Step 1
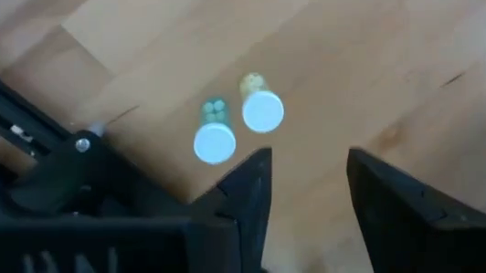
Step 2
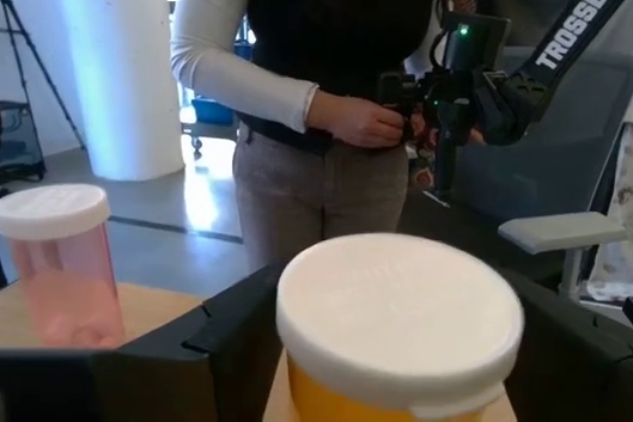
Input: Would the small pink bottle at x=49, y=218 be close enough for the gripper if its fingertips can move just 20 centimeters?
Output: yes
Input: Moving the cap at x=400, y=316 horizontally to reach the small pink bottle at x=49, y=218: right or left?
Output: left
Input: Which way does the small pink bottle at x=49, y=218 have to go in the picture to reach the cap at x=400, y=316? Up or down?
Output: down
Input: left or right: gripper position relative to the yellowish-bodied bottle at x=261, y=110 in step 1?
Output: right
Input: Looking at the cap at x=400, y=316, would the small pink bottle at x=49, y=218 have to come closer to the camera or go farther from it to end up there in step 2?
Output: closer
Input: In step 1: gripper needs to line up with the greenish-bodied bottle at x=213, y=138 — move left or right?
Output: left
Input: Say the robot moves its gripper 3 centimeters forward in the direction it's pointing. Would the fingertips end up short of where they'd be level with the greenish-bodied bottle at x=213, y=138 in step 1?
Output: yes
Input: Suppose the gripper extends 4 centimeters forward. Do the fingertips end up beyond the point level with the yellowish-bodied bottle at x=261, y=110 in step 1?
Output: no
